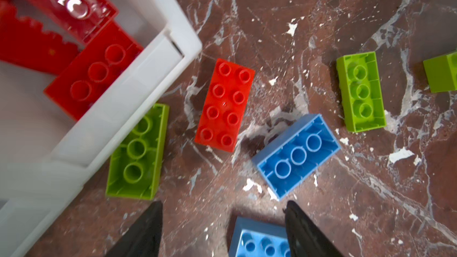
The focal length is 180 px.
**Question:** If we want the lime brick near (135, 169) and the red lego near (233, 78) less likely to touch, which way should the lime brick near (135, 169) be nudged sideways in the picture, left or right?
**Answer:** left

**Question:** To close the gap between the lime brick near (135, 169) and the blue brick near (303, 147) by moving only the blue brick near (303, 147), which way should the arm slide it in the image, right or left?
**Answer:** left

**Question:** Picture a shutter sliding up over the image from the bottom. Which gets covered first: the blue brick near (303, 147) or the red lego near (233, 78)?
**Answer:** the blue brick

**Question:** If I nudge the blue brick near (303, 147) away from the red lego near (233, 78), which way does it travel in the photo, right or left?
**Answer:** right

